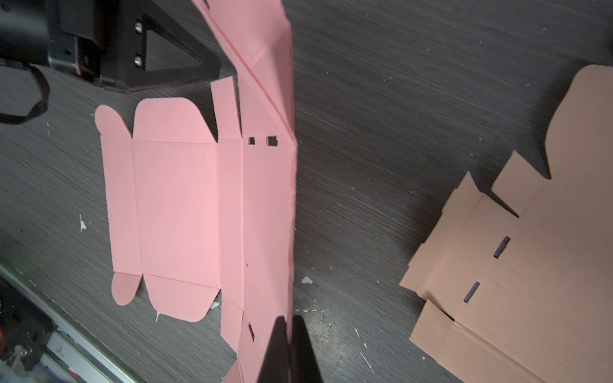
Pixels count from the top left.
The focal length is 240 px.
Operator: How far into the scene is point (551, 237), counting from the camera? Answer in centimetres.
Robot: 22 cm
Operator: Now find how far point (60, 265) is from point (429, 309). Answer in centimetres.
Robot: 41 cm
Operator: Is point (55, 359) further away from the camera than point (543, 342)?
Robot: yes
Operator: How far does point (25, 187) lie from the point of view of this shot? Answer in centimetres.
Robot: 28 cm
